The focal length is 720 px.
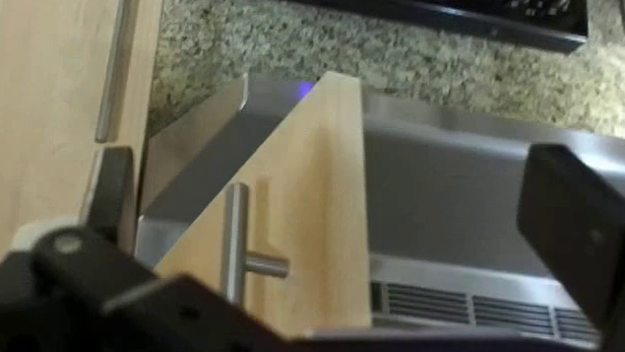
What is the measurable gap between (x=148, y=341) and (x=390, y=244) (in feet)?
2.168

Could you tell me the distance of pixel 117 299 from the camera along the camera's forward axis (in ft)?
0.310

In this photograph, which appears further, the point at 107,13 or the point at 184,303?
the point at 107,13

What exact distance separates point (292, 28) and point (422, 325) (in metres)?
0.625

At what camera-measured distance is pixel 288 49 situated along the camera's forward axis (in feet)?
3.872

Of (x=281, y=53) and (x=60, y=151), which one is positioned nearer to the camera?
(x=60, y=151)

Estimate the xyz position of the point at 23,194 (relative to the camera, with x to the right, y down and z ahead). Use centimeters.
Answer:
(-26.9, 1.9, 64.5)

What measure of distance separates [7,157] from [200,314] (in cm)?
62.9

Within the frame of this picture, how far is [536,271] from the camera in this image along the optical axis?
0.791 meters

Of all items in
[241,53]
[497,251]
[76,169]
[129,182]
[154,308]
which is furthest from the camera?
[241,53]

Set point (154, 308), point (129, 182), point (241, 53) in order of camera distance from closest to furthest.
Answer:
point (154, 308) → point (129, 182) → point (241, 53)

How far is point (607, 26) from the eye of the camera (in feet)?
4.605

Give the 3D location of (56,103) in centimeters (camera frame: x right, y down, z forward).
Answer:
(-25.9, -7.3, 70.0)

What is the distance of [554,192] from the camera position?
157 mm

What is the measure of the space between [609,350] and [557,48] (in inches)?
50.34

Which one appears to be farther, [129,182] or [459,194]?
[459,194]

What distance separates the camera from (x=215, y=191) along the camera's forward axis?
2.170 feet

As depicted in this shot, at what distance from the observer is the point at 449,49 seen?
4.188 ft

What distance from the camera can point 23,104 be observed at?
68.6 centimetres

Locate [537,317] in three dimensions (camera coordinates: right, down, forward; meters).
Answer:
(0.218, 0.138, 0.778)

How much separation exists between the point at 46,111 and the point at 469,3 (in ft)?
2.581

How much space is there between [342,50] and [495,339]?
44.50 inches

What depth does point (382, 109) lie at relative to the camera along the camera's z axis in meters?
0.612
